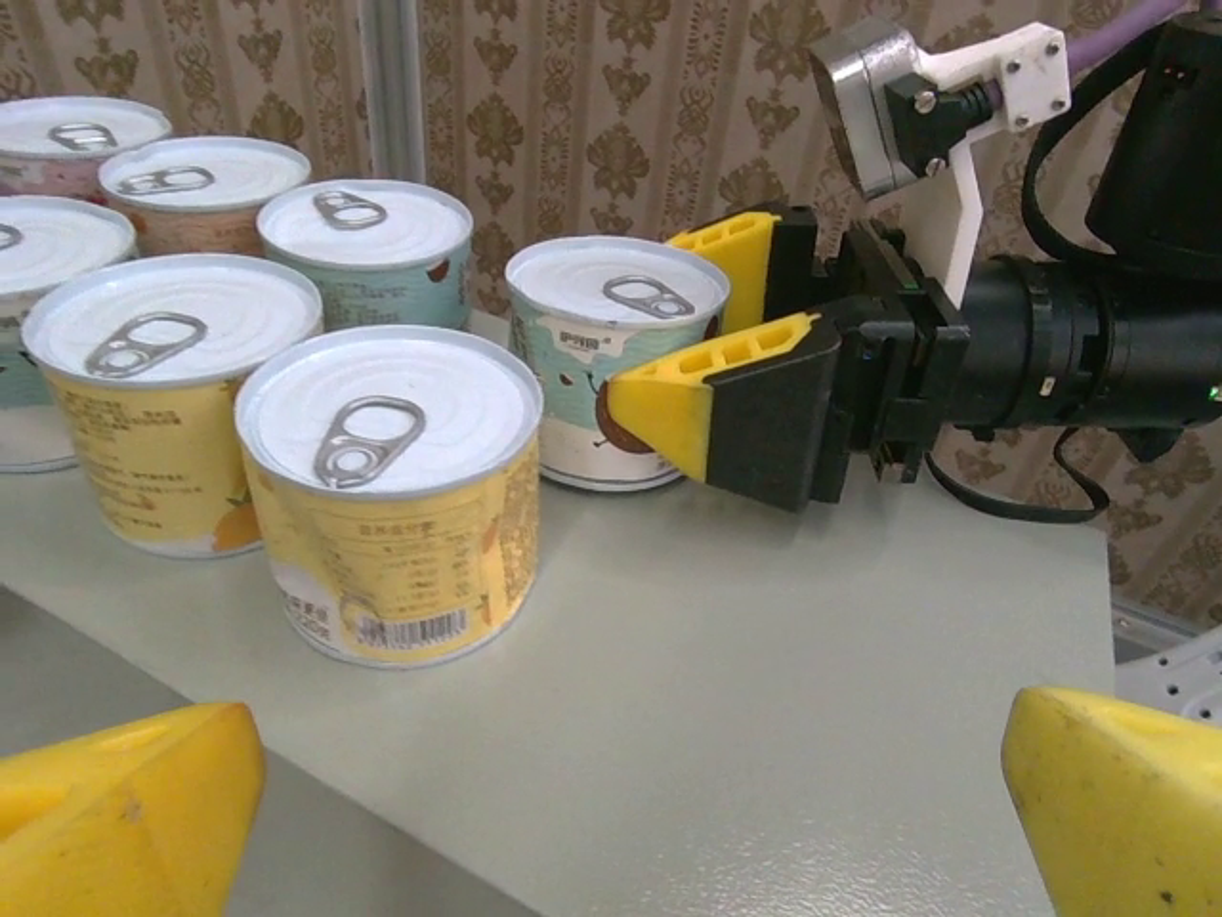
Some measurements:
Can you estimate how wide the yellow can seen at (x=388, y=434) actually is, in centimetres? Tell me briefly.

The true width of the yellow can seen at (x=388, y=434) is 6.9 cm.

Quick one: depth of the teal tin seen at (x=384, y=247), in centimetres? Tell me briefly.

The teal tin seen at (x=384, y=247) sits 26.0 cm from the camera.

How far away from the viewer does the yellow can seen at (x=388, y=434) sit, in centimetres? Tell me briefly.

The yellow can seen at (x=388, y=434) sits 18.0 cm from the camera.

